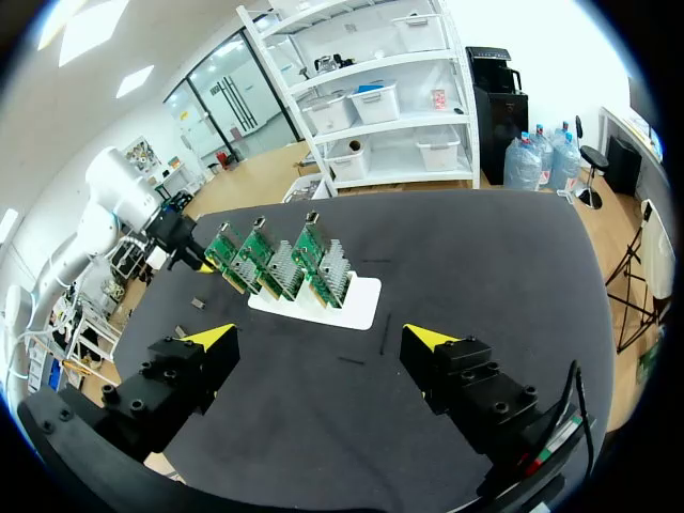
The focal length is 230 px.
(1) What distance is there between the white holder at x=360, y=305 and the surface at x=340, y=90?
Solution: 67.1 in
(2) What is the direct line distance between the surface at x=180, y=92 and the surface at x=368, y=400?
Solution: 179.7 in
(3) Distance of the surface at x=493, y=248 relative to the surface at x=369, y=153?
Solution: 59.7 in
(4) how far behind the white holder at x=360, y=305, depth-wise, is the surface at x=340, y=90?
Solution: 43.7 in
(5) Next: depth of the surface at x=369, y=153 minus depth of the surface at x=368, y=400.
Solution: 54.6 in
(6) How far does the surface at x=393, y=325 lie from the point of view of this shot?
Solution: 10.5 in
